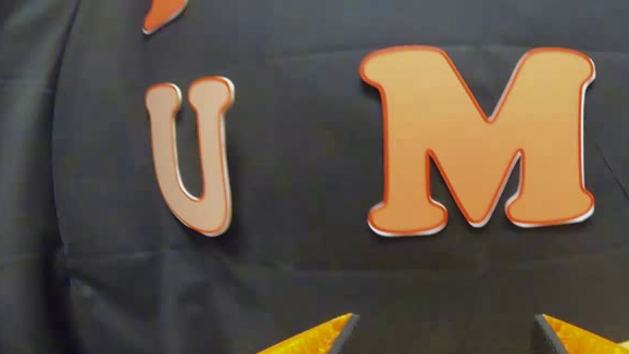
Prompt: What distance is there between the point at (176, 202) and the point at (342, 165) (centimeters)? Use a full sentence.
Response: The vector from the point at (176, 202) to the point at (342, 165) has a length of 37 centimeters.

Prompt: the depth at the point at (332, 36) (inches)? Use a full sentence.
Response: The range from the camera to the point at (332, 36) is 21 inches.

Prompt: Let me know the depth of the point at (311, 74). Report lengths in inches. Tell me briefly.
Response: The depth of the point at (311, 74) is 22 inches.

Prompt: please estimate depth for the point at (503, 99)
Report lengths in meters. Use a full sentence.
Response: The distance between the lens and the point at (503, 99) is 0.47 meters.

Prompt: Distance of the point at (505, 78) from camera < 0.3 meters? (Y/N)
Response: N

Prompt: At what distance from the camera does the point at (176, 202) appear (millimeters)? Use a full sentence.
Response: The estimated depth of the point at (176, 202) from the camera is 695 millimeters.

